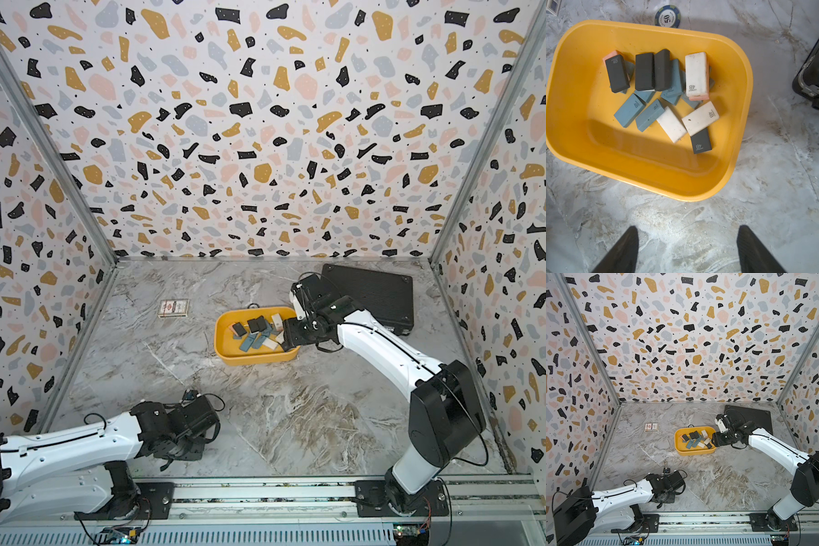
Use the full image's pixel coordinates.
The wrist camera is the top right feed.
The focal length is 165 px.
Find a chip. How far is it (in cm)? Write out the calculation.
Position in the image: (667, 16)
Endpoints: (655, 14), (681, 17)
Span in the image = sqrt((681 - 655)^2 + (17 - 14)^2) = 26 px
Actual span: about 4.0 cm
Distance from the camera = focal length * actual span / span in the image = 165 * 4.0 / 26 = 25.4 cm
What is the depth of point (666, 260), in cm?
24.0
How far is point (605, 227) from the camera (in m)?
0.261
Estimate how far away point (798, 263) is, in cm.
20.5
